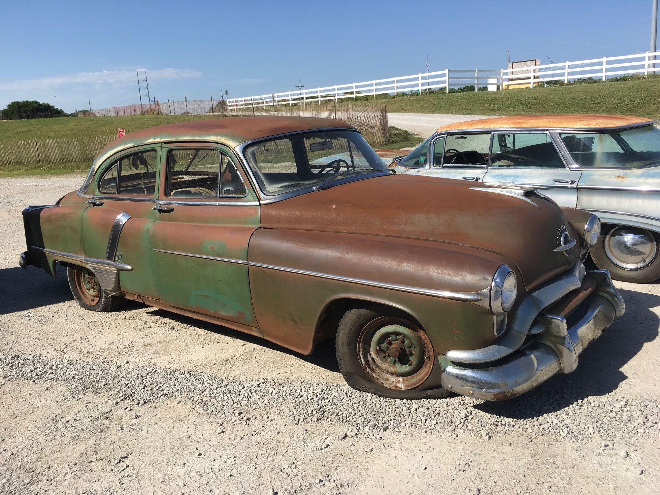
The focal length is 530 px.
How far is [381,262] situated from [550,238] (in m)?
1.12

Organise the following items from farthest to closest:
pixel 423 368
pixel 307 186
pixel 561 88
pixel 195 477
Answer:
pixel 561 88
pixel 307 186
pixel 423 368
pixel 195 477

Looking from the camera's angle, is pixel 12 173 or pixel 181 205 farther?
pixel 12 173

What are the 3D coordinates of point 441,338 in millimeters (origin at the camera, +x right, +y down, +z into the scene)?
(603, 496, 2875)

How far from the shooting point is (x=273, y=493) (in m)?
2.56

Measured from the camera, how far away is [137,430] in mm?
3174

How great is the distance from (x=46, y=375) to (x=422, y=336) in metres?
2.83

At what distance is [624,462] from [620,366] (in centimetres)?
111

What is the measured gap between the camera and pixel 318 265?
3242 millimetres

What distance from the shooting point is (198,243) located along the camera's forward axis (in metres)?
3.89

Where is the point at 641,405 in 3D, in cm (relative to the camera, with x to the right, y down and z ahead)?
(184, 93, 313)

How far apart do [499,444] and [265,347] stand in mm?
1992

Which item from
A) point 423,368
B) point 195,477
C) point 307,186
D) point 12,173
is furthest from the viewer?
point 12,173

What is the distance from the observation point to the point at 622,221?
514cm

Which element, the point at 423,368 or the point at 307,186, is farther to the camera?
the point at 307,186

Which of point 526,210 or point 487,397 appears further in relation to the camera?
point 526,210

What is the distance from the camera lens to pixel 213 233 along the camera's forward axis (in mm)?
3838

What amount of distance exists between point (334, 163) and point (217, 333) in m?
1.76

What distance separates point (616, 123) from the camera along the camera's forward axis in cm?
553

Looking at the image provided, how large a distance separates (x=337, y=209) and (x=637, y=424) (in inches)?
84.9

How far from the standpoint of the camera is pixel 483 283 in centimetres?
269

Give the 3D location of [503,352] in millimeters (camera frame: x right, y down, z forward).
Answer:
(914, 552, 2789)

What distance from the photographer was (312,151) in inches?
165
